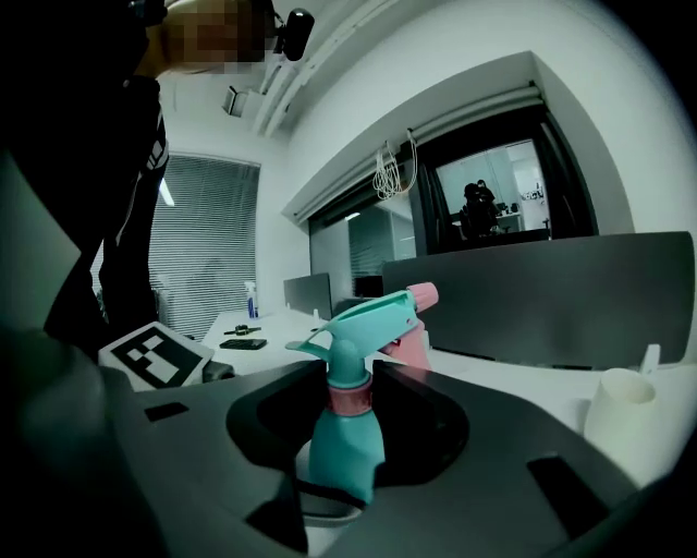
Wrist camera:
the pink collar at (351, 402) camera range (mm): 84
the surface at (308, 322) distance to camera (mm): 832
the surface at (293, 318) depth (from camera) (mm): 921
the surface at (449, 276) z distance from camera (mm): 348
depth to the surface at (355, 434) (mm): 77
